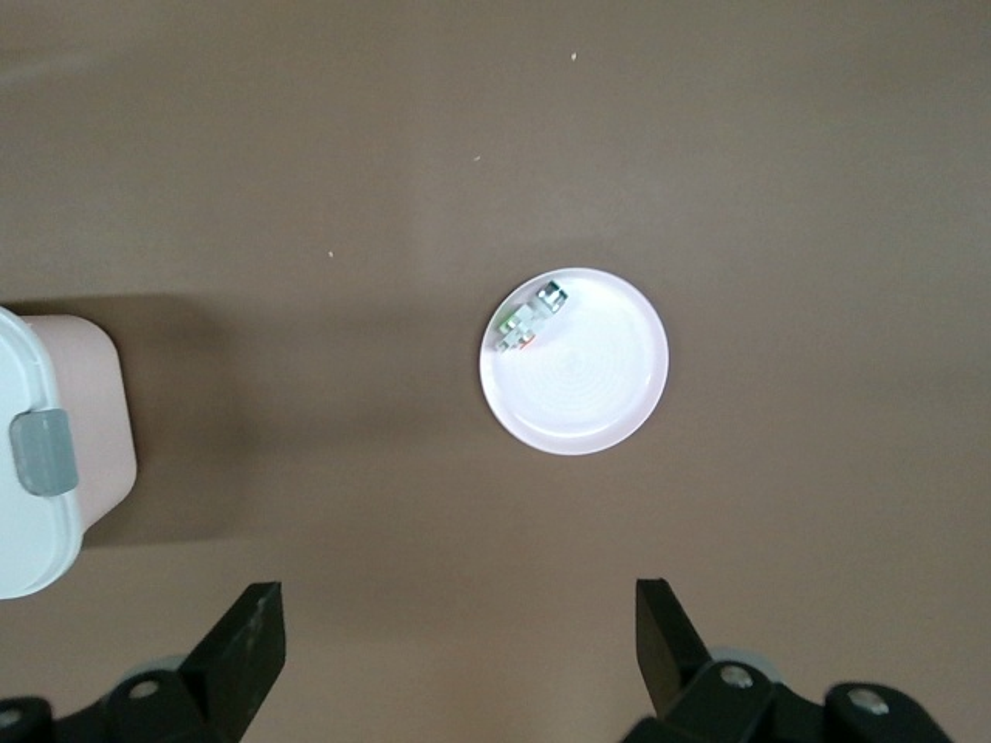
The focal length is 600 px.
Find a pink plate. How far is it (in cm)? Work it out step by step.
Location: (575, 359)
Edge pixels: (506, 429), (642, 293)
Size in the image = sqrt((642 - 506)^2 + (429 - 293)^2) = 192 px
Real size: about 18.8 cm
Distance from the camera = focal length * real size / size in the image = 600 * 18.8 / 192 = 58.8 cm
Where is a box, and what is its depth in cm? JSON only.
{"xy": [47, 449], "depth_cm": 44.5}
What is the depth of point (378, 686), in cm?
66.3
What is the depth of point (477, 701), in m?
0.669
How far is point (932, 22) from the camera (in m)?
0.552
